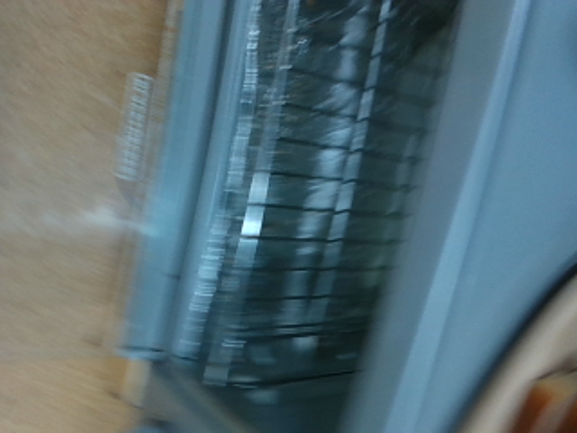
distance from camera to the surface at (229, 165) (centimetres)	33.1
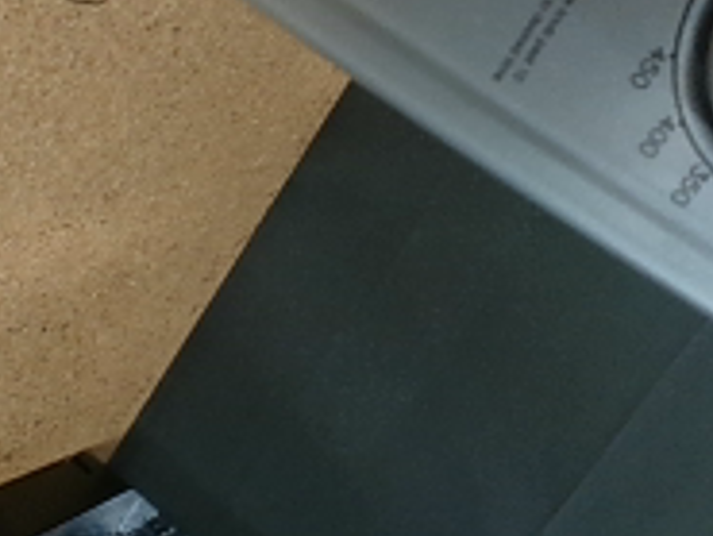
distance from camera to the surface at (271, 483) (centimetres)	58.8
